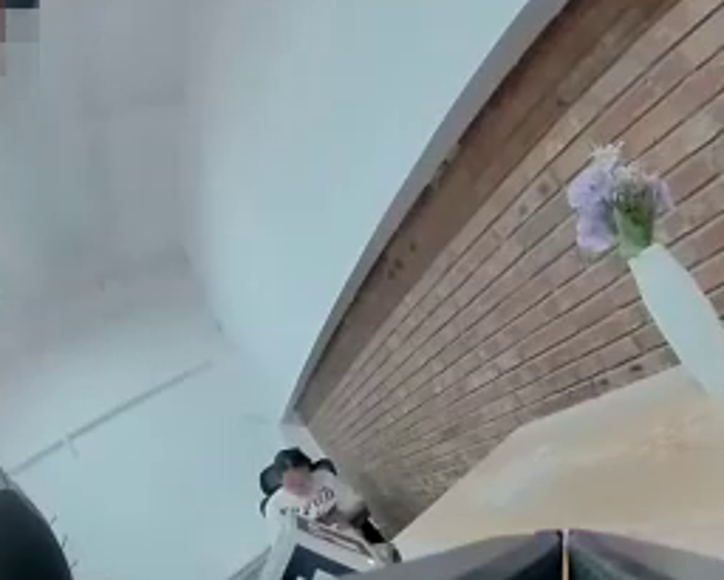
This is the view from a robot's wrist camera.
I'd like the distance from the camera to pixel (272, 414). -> 3.55 metres.
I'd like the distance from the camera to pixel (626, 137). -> 0.69 metres.
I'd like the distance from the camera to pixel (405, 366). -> 1.76 metres.
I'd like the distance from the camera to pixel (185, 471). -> 3.24 metres.
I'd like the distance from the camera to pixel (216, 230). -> 2.84 metres.
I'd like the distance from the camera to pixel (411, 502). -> 2.36 metres.
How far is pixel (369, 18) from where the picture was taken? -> 1.03 metres.
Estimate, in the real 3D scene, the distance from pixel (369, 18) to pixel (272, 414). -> 3.09 metres.
